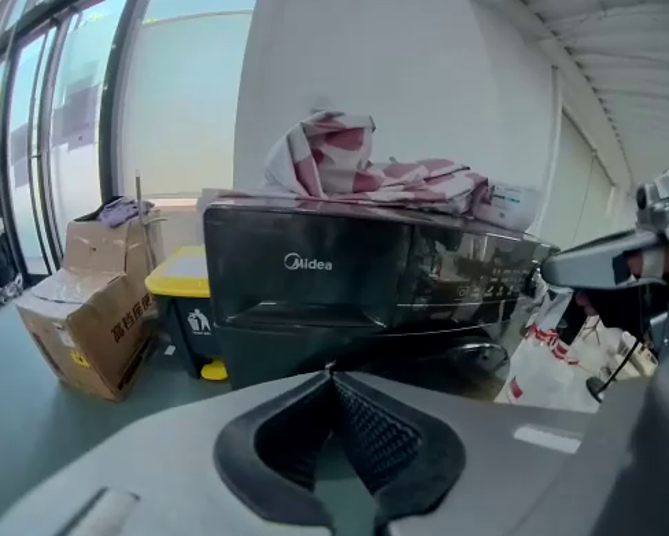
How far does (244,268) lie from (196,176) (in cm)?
119.3

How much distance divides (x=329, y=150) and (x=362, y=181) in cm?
7.3

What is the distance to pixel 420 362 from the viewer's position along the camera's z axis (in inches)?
9.77

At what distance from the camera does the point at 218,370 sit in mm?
802

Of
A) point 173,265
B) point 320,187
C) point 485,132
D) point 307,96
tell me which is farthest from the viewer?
point 485,132

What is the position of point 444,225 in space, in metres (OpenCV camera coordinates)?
(0.115, -0.045, 0.201)

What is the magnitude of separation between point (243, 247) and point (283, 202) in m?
0.061

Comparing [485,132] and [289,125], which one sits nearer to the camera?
[289,125]

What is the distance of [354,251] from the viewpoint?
0.197m

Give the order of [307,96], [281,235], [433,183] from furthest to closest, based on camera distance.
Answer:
[307,96], [433,183], [281,235]

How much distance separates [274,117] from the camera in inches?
30.30

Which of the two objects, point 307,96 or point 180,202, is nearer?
point 307,96

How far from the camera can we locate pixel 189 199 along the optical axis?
103.5cm

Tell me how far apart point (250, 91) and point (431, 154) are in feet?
3.013

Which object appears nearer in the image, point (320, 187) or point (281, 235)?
point (281, 235)

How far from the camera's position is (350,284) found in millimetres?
209

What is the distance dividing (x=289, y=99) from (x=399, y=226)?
0.927 m

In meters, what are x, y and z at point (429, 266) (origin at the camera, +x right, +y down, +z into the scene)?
(0.103, -0.002, 0.213)

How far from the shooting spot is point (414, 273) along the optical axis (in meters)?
0.213

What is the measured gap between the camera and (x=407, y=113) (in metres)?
0.857

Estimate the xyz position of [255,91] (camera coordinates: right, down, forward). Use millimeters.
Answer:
(-333, -764, 701)

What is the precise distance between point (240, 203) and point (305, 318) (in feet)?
0.443

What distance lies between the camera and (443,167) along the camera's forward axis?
374 millimetres
